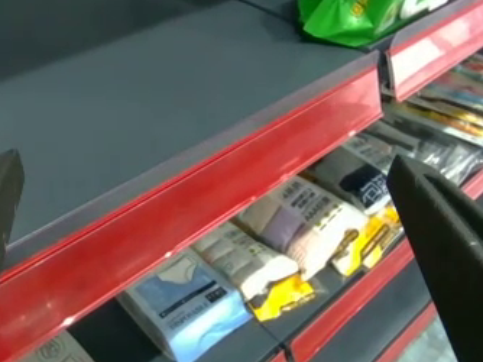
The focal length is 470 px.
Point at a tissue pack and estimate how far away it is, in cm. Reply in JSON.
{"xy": [184, 304], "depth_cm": 63.0}
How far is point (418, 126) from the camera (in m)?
0.913
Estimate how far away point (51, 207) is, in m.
0.238
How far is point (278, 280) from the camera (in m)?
0.675
